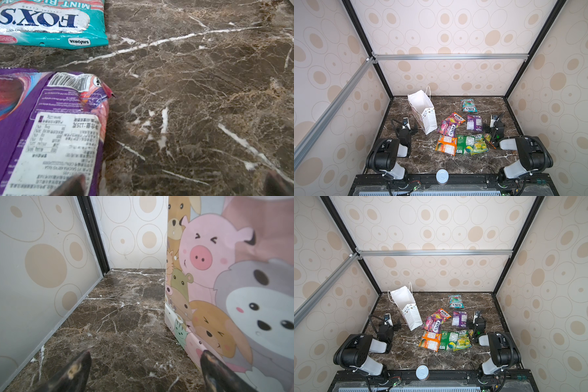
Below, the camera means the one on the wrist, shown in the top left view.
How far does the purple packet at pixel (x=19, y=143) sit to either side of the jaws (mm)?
105 to the left
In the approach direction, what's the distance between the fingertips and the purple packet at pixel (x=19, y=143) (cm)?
3.4
